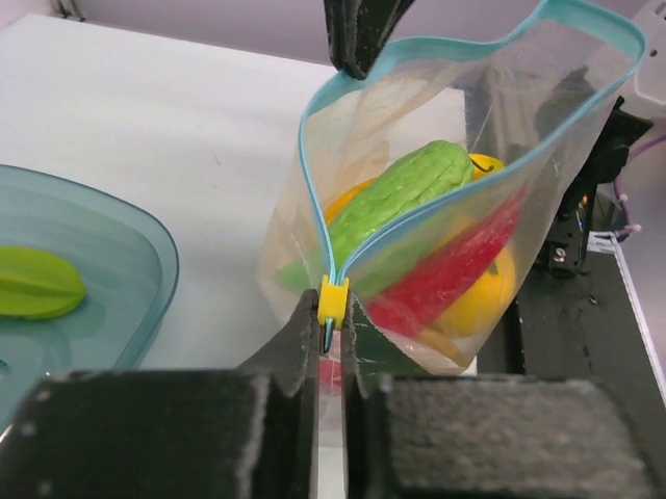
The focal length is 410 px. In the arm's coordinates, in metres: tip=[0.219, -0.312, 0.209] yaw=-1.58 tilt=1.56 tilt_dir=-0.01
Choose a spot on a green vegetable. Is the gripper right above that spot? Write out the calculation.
Green vegetable: at (416, 187)
Where the gripper would land: (313, 442)
Error right in the picture ≈ 0.041 m
Error up in the picture ≈ 0.069 m
Picture right, in the arm's axes = (cos(yaw), sin(yaw)) = (cos(-1.58), sin(-1.58)) = (-0.009, -1.000)
Picture up, in the arm's axes = (-sin(yaw), cos(yaw)) = (1.000, -0.009)
Move = error right × picture right + error up × picture up = 0.041 × (-0.009, -1.000) + 0.069 × (1.000, -0.009) = (0.069, -0.042) m
Target = tip + move = (0.219, -0.312) + (0.069, -0.042) = (0.288, -0.354) m
Distance to move = √(0.069² + (-0.042)²) = 0.081 m
Lined up (within 0.02 m)? 0.081 ≥ 0.02, so no
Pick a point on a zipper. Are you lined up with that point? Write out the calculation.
Zipper: at (332, 299)
Where the gripper would land: (313, 442)
Error right in the picture ≈ -0.002 m
Error up in the picture ≈ -0.012 m, after correcting for the viewing angle (in raw pixels, the point is above the landing spot)
Picture right, in the arm's axes = (cos(yaw), sin(yaw)) = (cos(-1.58), sin(-1.58)) = (-0.009, -1.000)
Picture up, in the arm's axes = (-sin(yaw), cos(yaw)) = (1.000, -0.009)
Move = error right × picture right + error up × picture up = -0.002 × (-0.009, -1.000) + (-0.012) × (1.000, -0.009) = (-0.012, 0.002) m
Target = tip + move = (0.219, -0.312) + (-0.012, 0.002) = (0.207, -0.310) m
Distance to move = √((-0.012)² + 0.002²) = 0.012 m
Lined up (within 0.02 m)? 0.012 < 0.02, so yes
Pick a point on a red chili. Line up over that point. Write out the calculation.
Red chili: at (458, 265)
Where the gripper would land: (313, 442)
Error right in the picture ≈ 0.065 m
Error up in the picture ≈ 0.043 m
Picture right, in the arm's axes = (cos(yaw), sin(yaw)) = (cos(-1.58), sin(-1.58)) = (-0.009, -1.000)
Picture up, in the arm's axes = (-sin(yaw), cos(yaw)) = (1.000, -0.009)
Move = error right × picture right + error up × picture up = 0.065 × (-0.009, -1.000) + 0.043 × (1.000, -0.009) = (0.042, -0.065) m
Target = tip + move = (0.219, -0.312) + (0.042, -0.065) = (0.261, -0.377) m
Distance to move = √(0.042² + (-0.065)²) = 0.077 m
Lined up already (within 0.02 m)? 0.077 ≥ 0.02, so no
